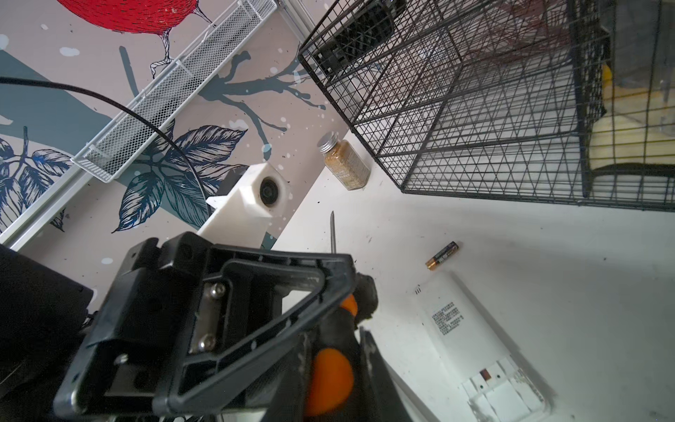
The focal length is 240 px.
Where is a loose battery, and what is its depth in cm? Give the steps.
Position in the image: (442, 255)
Edge pixels: (428, 268), (457, 244)
Span in pixels = √((457 − 428)² + (268 − 244)²) = 38 px
Actual span ≈ 4.3 cm
Distance from the camera = focal length × actual span / span in pixels = 240 × 4.3 / 38 = 27.2 cm
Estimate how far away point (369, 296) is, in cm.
11.6
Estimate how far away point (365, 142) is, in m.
0.338
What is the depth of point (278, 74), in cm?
61.8
